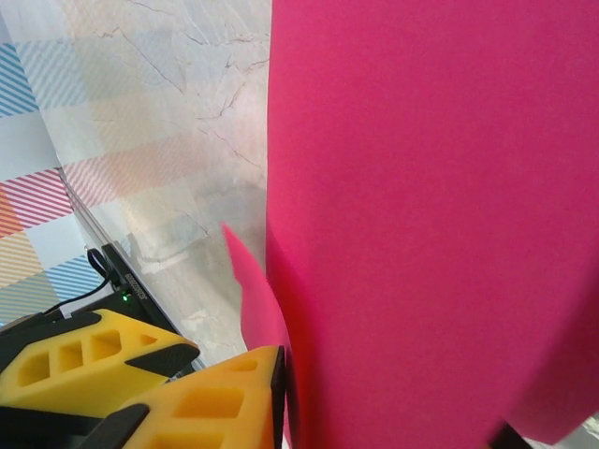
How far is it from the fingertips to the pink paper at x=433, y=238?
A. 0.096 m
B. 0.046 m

B.

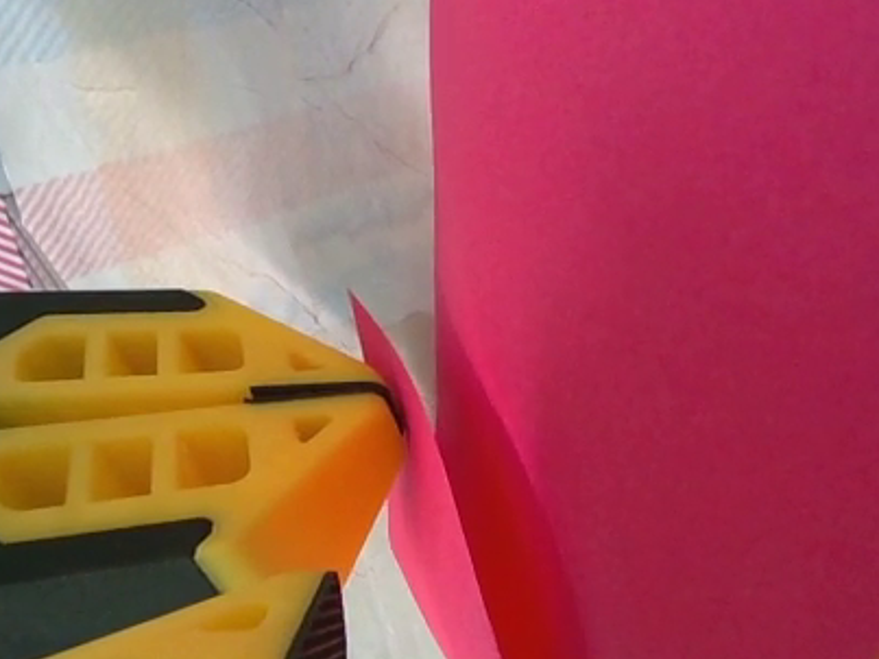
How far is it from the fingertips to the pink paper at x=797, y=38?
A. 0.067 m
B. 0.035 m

A.

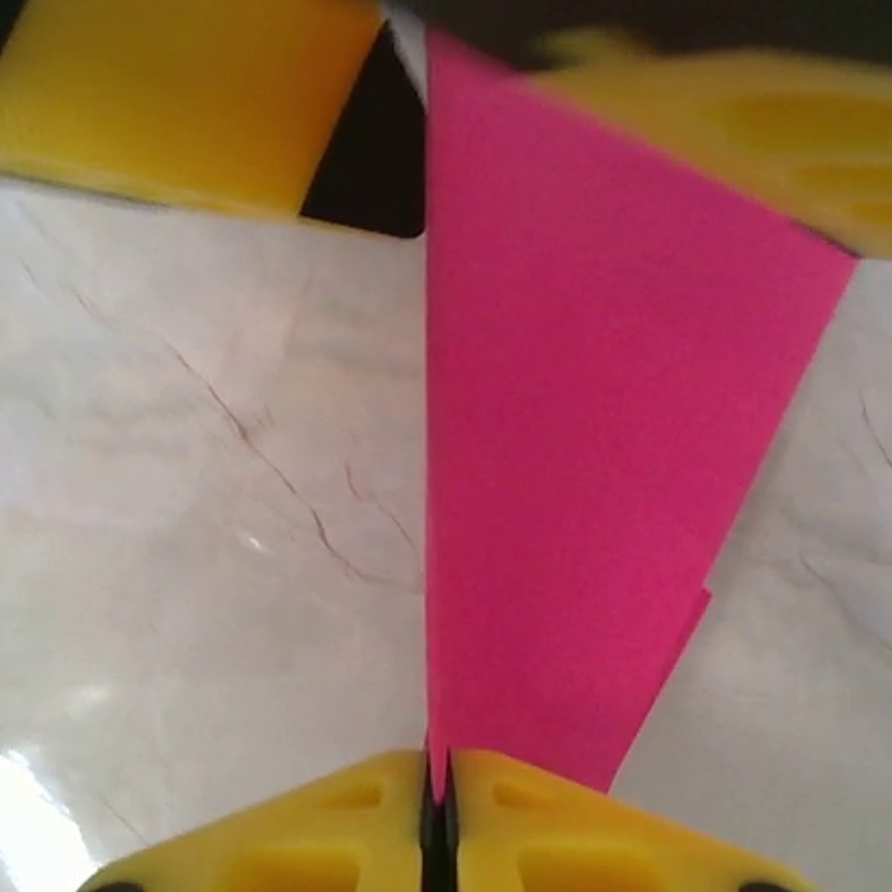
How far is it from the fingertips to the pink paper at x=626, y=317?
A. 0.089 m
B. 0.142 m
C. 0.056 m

A.

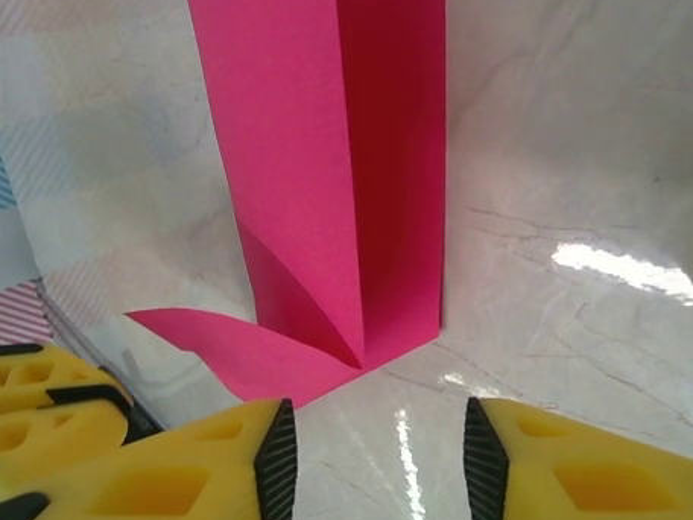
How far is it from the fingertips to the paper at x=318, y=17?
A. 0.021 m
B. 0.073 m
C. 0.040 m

B.

